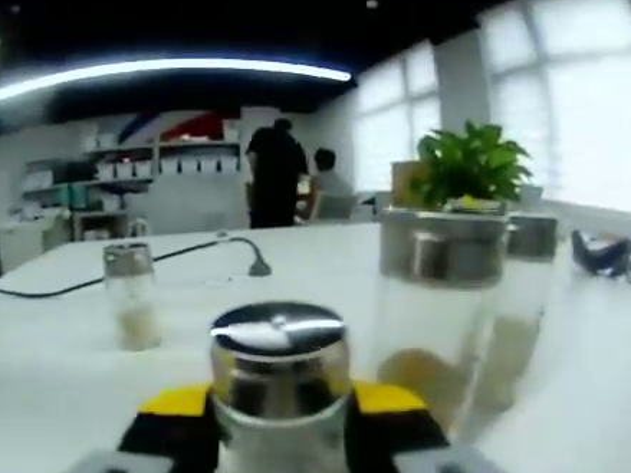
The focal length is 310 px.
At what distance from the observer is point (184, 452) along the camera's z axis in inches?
2.42

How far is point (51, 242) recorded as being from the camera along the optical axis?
2452 millimetres

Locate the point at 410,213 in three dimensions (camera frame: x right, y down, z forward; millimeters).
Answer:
(34, -8, 103)

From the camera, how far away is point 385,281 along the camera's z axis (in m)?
0.11

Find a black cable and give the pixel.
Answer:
(174, 256)

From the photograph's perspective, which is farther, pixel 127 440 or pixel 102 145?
pixel 102 145

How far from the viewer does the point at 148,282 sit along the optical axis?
0.22 m

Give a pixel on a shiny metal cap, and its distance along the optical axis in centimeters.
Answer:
(278, 354), 7.2 centimeters

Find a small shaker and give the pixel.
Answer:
(130, 299)

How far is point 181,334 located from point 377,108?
13.312 feet

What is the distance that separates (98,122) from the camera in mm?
3997

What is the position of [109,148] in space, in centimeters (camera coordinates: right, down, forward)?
(-329.0, -149.6, 390.6)

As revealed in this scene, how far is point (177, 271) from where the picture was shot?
18.84 inches

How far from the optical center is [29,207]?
309.1 centimetres

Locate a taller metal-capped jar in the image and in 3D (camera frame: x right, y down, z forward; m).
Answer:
(441, 305), at (0.045, 0.023, 0.097)

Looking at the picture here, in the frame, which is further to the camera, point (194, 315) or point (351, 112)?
point (351, 112)

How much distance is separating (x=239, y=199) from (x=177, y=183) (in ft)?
1.03

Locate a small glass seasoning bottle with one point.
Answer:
(278, 449)

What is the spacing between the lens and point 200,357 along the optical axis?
0.22 m

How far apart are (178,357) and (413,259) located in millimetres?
202

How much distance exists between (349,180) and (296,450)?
4577 millimetres

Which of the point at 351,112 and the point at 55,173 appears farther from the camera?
the point at 351,112
